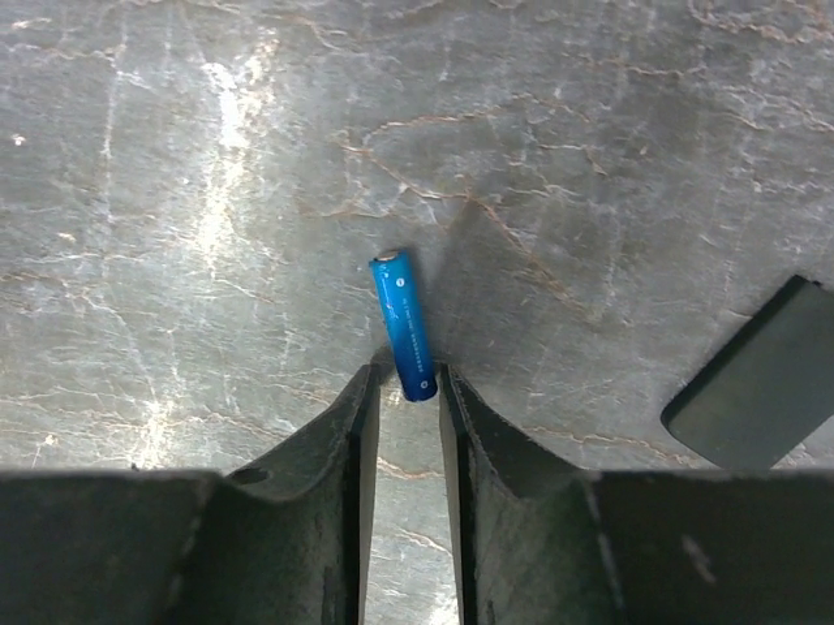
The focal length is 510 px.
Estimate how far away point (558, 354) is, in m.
0.148
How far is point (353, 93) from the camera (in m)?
0.123
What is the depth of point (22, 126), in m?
0.129
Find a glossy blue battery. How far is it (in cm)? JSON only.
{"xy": [388, 267], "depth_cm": 13.4}
